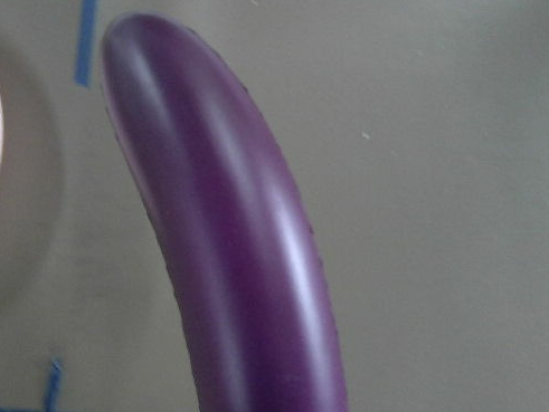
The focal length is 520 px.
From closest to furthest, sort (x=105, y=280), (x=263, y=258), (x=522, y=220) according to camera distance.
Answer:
(x=263, y=258)
(x=105, y=280)
(x=522, y=220)

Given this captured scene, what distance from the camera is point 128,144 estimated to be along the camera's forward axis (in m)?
0.115

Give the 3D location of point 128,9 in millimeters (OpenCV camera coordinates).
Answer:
(-96, -129, 340)

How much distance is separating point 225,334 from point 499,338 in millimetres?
275

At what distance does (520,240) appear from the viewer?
33.5 centimetres

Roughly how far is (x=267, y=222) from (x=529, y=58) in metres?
0.313

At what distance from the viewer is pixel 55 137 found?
32.3 centimetres

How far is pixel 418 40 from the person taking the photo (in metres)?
0.346

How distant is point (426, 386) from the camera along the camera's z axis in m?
0.321

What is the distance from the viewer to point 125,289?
31.6cm

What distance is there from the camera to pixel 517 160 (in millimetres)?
341

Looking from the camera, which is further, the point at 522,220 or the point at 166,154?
the point at 522,220

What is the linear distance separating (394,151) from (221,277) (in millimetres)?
254

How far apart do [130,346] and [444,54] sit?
0.896 ft

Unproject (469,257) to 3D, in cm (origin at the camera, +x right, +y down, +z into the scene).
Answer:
(12.1, 3.2, 33.1)

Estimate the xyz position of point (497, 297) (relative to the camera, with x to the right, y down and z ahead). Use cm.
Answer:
(13.8, 5.7, 33.0)

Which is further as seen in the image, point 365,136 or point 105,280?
point 365,136

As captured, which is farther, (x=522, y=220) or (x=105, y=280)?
(x=522, y=220)

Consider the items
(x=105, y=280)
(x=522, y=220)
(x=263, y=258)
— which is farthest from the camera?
(x=522, y=220)

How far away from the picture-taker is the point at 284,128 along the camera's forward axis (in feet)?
1.101

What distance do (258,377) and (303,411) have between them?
1.1cm

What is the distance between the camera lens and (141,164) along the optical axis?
112 millimetres

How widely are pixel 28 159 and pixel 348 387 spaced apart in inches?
9.62
